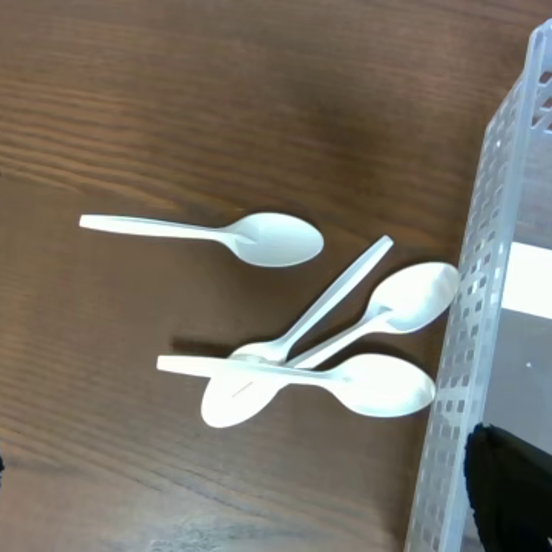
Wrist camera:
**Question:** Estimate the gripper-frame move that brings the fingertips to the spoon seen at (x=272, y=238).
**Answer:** 3.1 centimeters right, then 5.1 centimeters down, then 23.8 centimeters forward

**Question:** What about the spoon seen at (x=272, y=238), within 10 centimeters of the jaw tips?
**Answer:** no

